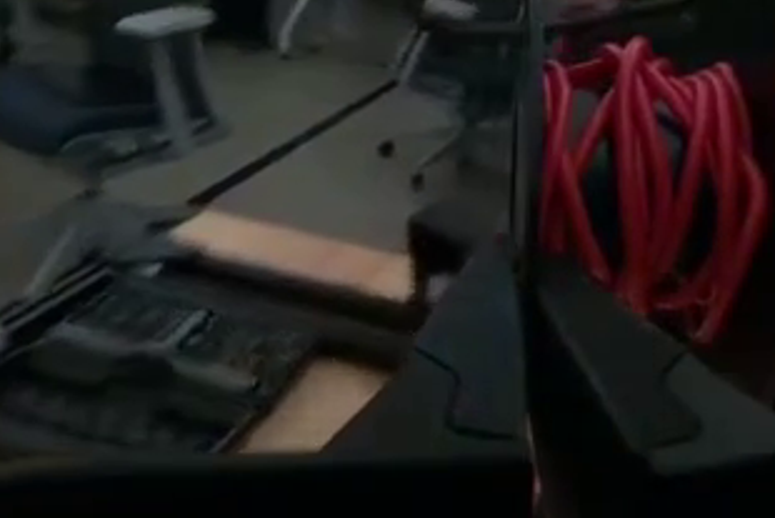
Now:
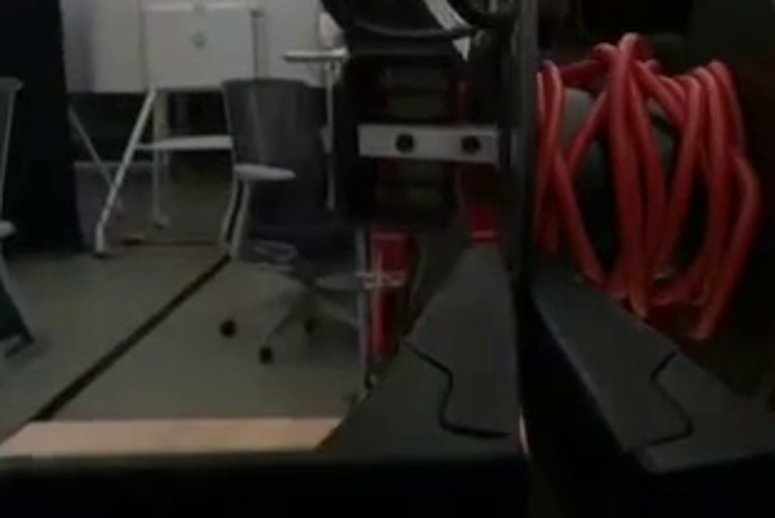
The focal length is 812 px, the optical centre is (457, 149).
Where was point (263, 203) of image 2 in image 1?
[441, 36]
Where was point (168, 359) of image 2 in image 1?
[329, 165]
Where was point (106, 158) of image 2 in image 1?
out of view
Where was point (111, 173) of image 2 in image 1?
out of view
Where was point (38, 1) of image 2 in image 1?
out of view
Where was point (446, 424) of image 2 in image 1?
on the gripper
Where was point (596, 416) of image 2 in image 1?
on the gripper
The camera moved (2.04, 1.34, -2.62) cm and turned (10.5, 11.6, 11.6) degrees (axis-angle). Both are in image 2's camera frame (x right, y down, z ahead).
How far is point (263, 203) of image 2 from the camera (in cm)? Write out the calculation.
Match in image 1: (441, 36)
Lens distortion: small
Without the rotation = (441, 36) rotated by (-10.5, -11.6, -11.6) degrees = (267, 207)
Disparity in x = 267 − 263 = 4 px, too small to triangulate
Estimated depth ≈ 304.7 cm
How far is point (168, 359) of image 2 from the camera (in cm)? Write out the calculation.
Match in image 1: (329, 165)
Lens distortion: small
Without the rotation = (329, 165) rotated by (-10.5, -11.6, -11.6) degrees = (170, 366)
Disparity in y = 366 − 359 = 7 px, too small to triangulate
Estimated depth ≈ 300.1 cm
